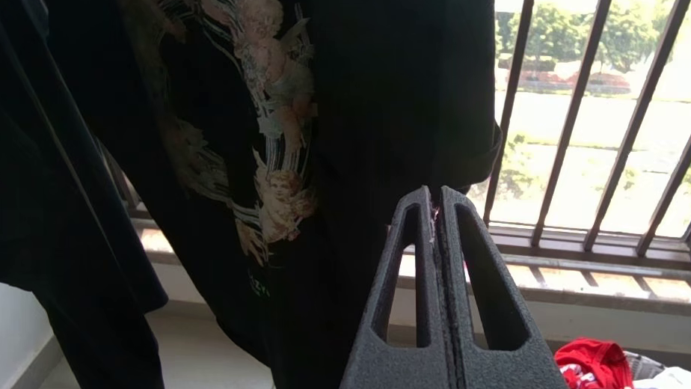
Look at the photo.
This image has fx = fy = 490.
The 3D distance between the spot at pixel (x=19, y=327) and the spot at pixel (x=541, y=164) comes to 128.3 centimeters.
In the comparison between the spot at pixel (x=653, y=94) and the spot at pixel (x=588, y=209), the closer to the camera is the spot at pixel (x=653, y=94).
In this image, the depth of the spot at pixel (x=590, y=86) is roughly 89.6 centimeters.
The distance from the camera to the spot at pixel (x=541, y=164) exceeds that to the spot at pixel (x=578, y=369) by 25.8 centimeters.
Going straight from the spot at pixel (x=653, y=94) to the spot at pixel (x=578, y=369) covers 52.3 centimeters.
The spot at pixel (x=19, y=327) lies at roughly 122.2 centimeters from the camera.
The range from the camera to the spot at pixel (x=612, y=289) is 105.8 centimeters.
